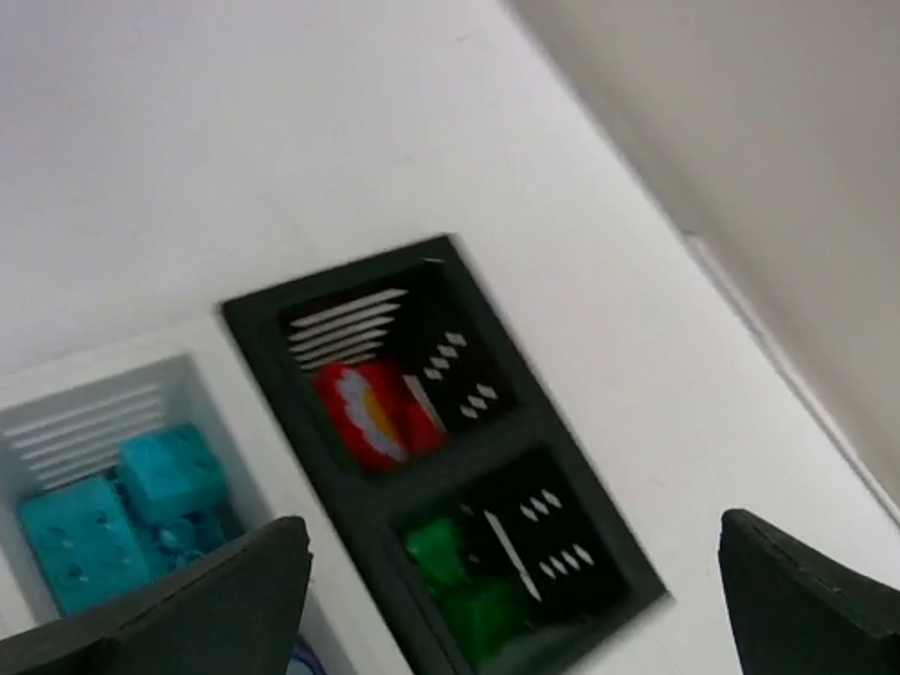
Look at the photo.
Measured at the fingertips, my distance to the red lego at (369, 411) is 21.2cm.
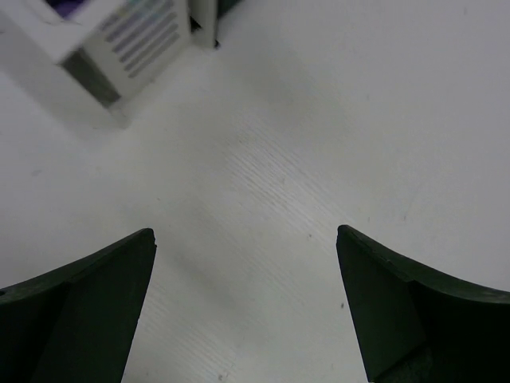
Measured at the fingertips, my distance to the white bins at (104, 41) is 13.3cm.
